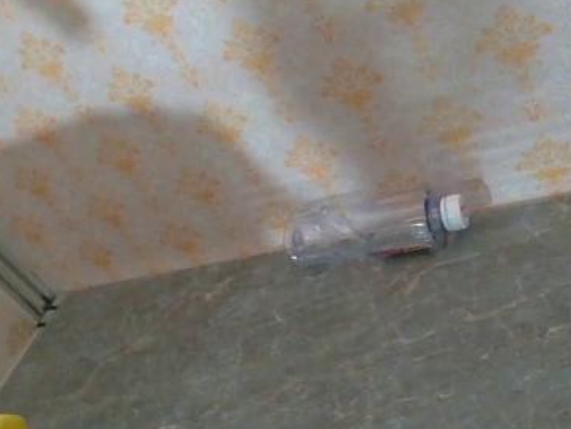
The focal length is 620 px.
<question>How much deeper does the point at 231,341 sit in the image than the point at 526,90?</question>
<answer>0.122m.</answer>
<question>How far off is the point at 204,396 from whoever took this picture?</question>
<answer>0.575m.</answer>
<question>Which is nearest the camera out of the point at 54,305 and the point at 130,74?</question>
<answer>The point at 130,74.</answer>
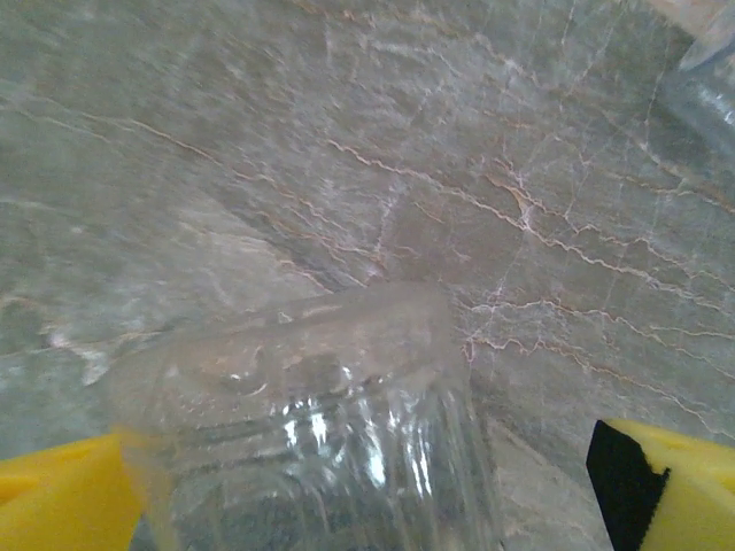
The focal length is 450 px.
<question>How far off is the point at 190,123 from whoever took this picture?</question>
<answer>0.139m.</answer>
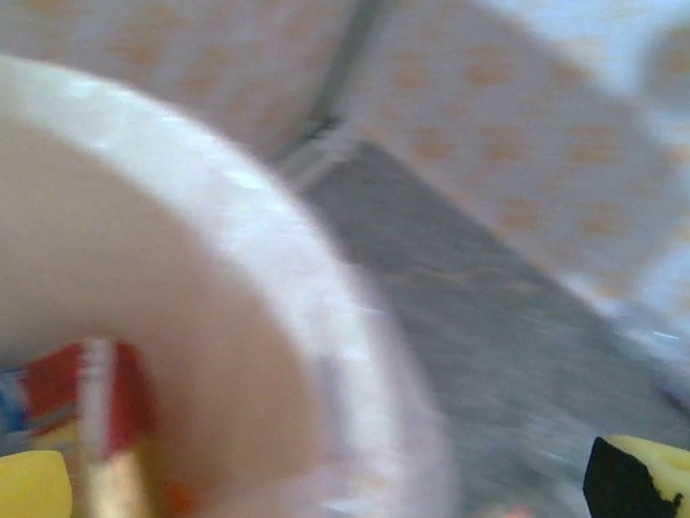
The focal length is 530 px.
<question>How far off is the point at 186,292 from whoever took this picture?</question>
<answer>0.260m.</answer>
